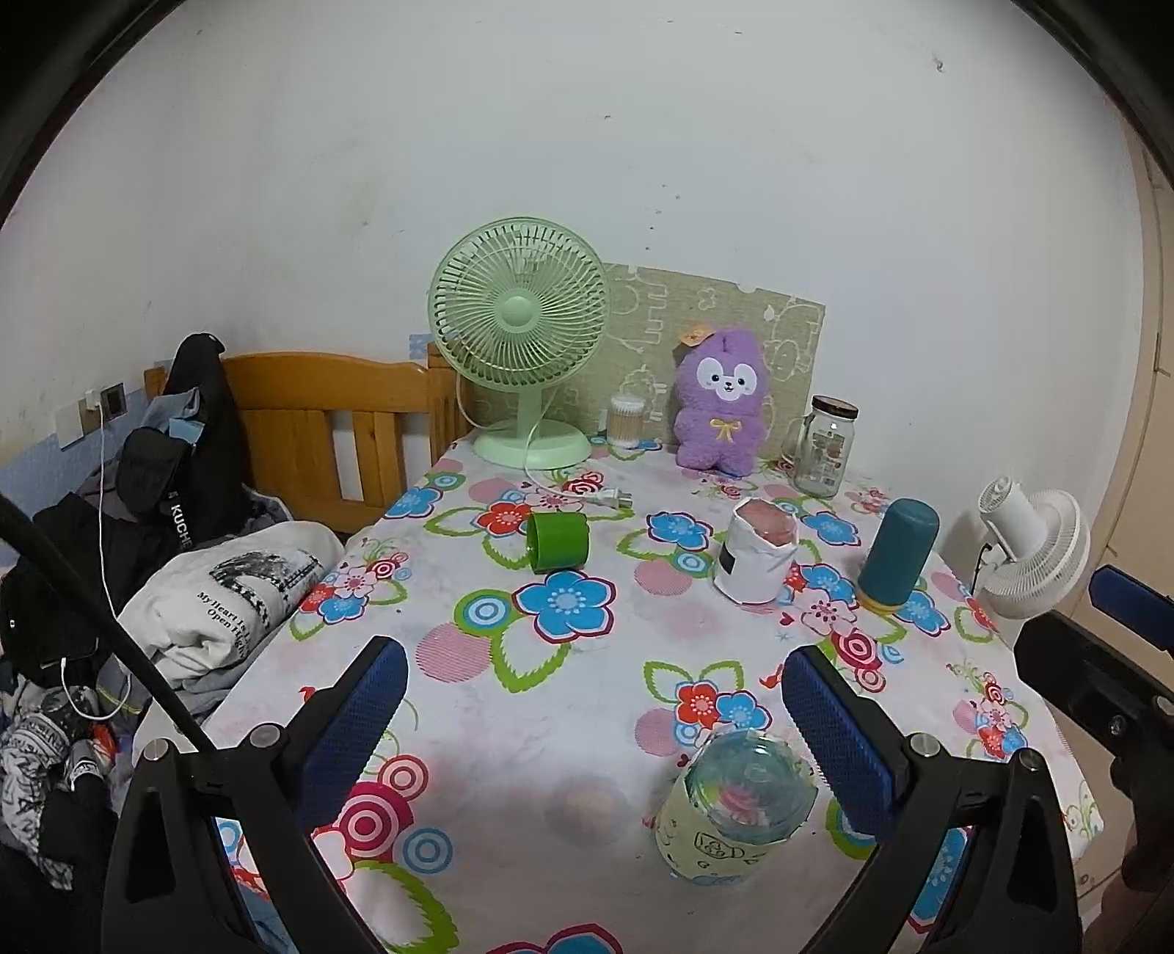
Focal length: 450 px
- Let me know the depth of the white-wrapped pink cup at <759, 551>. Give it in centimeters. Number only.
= 35
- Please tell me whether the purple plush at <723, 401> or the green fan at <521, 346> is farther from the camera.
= purple plush
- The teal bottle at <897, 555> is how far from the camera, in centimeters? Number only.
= 35
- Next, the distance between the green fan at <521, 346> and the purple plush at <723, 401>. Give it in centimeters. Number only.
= 30
